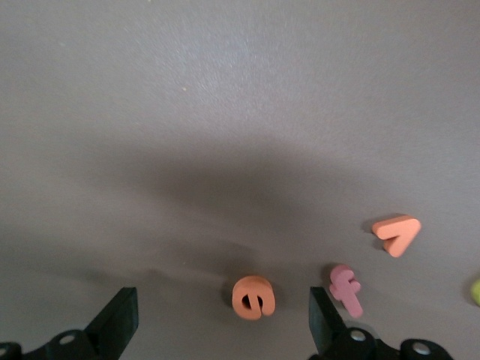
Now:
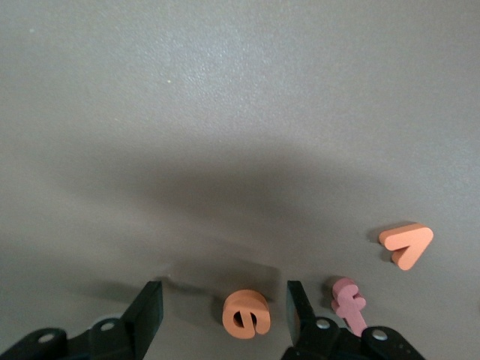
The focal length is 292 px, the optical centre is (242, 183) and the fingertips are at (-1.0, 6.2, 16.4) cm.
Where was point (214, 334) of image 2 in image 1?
[223, 316]
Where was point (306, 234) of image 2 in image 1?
[306, 225]
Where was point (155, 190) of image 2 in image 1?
[159, 184]
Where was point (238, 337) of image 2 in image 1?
[246, 318]
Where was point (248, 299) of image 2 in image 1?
[255, 284]
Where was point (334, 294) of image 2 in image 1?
[332, 279]
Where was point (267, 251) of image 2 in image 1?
[270, 240]
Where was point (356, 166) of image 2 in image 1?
[352, 164]
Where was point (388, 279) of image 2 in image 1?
[380, 265]
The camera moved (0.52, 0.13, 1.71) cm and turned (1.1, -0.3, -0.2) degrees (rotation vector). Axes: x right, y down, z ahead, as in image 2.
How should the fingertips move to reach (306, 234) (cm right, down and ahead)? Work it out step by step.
Same point in image 1: (306, 225)
Lens distortion: small
Corrected for the turn = (306, 225) rotated by (-1.1, 0.3, 0.2) degrees = (308, 231)
Shift in y = 231 - 234 = -3 px, too small to triangulate
Depth by eye ~ 15.5 cm
Right of the camera = (x - centre x) * depth / focal length = (306 - 242) * 15.5 / 292 = 3.4 cm
Down from the camera = (y - centre y) * depth / focal length = (234 - 183) * 15.5 / 292 = 2.7 cm
From the fingertips = (right, down, depth) - fingertips = (3.4, 2.7, 15.5) - (-1.0, 6.2, 16.4) = (4.4, -3.5, -0.9) cm
Between the fingers? no
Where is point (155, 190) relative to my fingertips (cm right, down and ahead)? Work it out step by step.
Same point in image 1: (159, 184)
Lens distortion: small
Corrected for the turn = (159, 184) rotated by (-1.1, 0.3, 0.2) degrees = (161, 189)
Shift in x = 161 - 155 = 6 px, too small to triangulate
Depth by eye ~ 14.8 cm
Right of the camera = (x - centre x) * depth / focal length = (155 - 242) * 14.8 / 292 = -4.4 cm
Down from the camera = (y - centre y) * depth / focal length = (190 - 183) * 14.8 / 292 = 0.4 cm
From the fingertips = (right, down, depth) - fingertips = (-4.4, 0.4, 14.8) - (-1.0, 6.2, 16.4) = (-3.4, -5.8, -1.6) cm
Between the fingers? no
